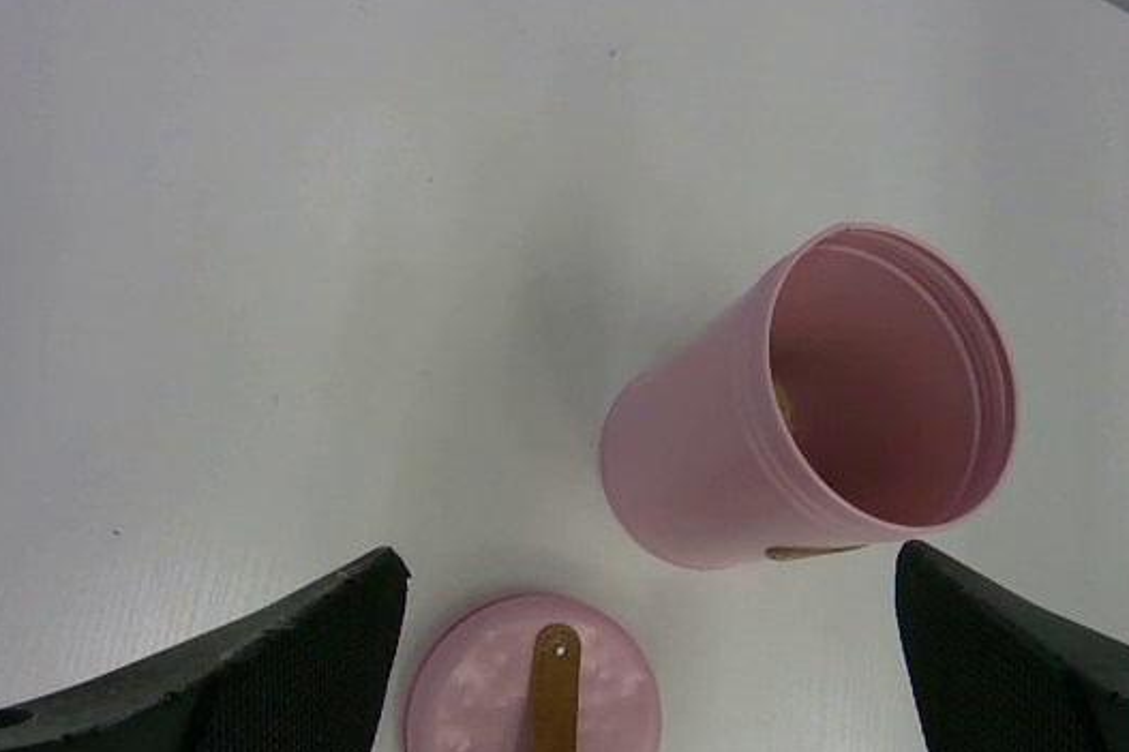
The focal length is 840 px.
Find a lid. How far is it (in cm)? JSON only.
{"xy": [493, 669], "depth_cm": 33.9}
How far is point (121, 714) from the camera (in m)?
0.076
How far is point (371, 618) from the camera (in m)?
0.131
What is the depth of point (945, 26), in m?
0.541
